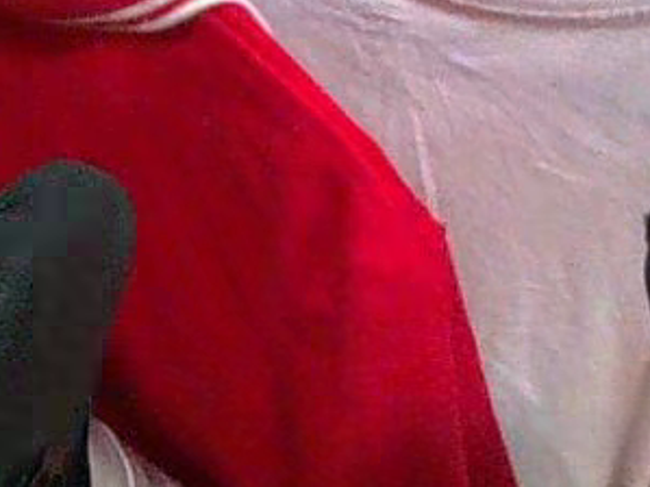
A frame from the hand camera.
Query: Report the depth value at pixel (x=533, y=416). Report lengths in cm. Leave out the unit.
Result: 35.1
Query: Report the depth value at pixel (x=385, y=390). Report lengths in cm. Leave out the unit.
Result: 22.2
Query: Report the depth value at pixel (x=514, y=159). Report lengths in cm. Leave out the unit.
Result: 29.0
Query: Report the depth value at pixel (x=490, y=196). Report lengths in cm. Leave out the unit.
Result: 30.5
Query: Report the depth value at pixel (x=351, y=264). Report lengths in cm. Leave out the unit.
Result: 22.0
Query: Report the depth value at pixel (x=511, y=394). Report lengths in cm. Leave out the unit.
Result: 35.3
